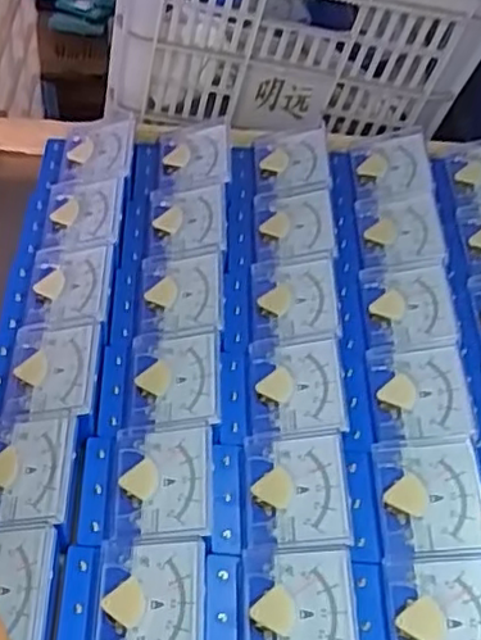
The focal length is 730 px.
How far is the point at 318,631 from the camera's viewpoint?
0.444 meters

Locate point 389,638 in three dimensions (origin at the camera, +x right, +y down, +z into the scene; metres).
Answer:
(0.095, 0.204, 0.463)

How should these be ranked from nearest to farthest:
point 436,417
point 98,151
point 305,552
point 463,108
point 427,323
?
point 305,552 < point 436,417 < point 427,323 < point 98,151 < point 463,108

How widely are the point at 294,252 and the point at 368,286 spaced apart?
7.0cm

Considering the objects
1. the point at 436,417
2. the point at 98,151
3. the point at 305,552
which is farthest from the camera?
the point at 98,151

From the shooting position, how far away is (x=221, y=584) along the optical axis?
0.476 metres

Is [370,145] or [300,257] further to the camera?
[370,145]

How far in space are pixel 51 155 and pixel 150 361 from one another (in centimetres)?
29.0

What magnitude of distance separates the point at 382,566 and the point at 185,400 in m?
0.181

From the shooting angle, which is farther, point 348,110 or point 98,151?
point 348,110

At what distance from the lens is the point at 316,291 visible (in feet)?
2.074

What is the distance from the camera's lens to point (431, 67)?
0.888 meters

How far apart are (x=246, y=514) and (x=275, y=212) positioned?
1.010 feet

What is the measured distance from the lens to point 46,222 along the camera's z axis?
0.668m

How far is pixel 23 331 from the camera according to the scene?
57.5cm

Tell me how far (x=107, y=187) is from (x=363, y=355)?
0.905 feet

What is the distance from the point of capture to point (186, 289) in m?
0.619

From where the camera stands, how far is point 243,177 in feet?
2.445

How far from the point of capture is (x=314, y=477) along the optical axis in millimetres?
517

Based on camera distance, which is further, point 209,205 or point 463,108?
point 463,108

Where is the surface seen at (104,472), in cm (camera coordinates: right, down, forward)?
(-9.8, 11.1, 51.3)

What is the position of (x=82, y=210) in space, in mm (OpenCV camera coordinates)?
(-144, -96, 670)

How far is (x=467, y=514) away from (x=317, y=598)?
0.123 m
